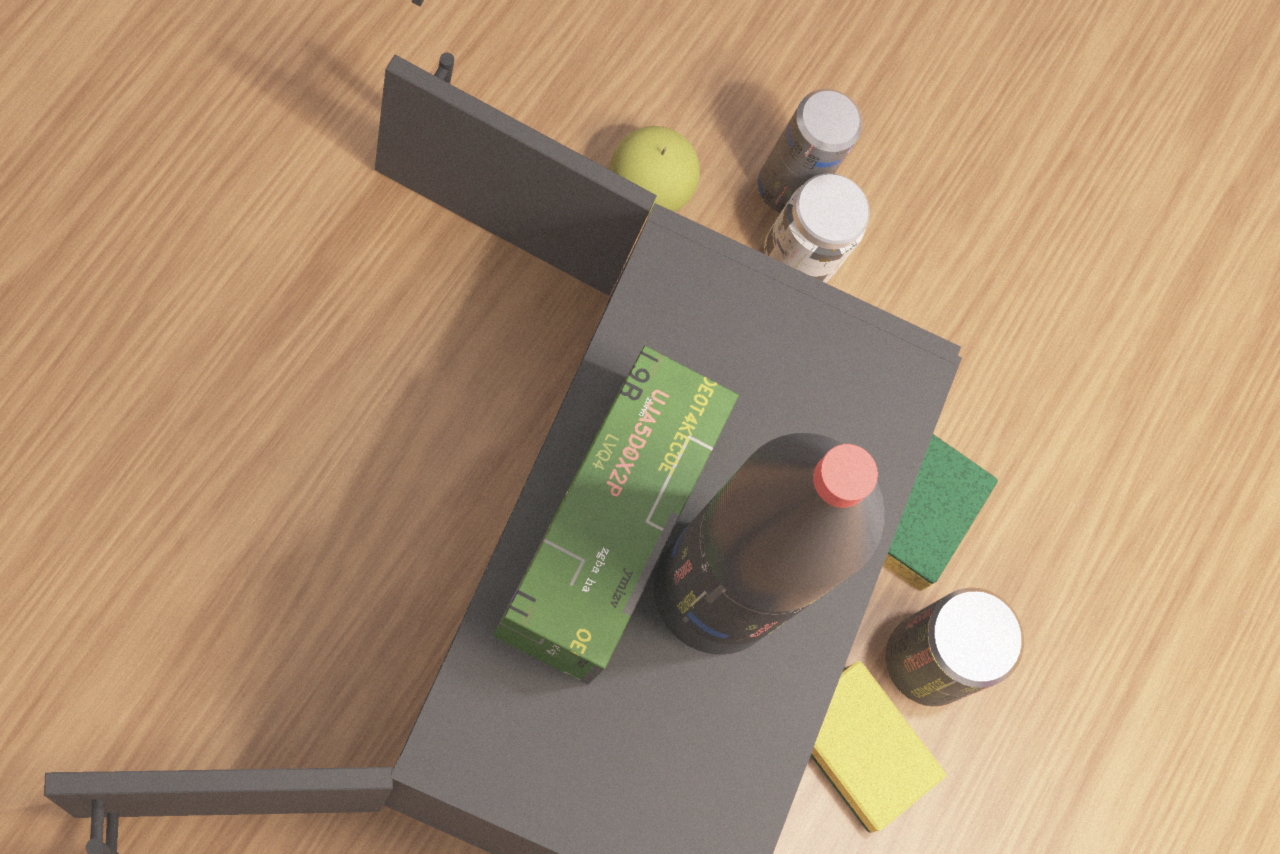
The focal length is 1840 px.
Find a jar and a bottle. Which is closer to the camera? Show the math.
Jar: at (819, 226), depth ≈ 142.5 cm
Bottle: at (770, 542), depth ≈ 100.1 cm
Compare the depths: 100.1 < 142.5
Answer: bottle
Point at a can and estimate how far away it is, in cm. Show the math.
Position in the image: (955, 647)
Edges: (932, 603), (976, 692)
Size in pixels = √((976 - 932)² + (692 - 603)²) = 99 px
Physical size ≈ 7.2 cm
Distance = focal length × physical size / size in pixels = 1840 × 7.2 / 99 = 133.8 cm
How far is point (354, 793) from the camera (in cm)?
119.1
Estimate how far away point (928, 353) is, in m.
1.324
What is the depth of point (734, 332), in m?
1.302
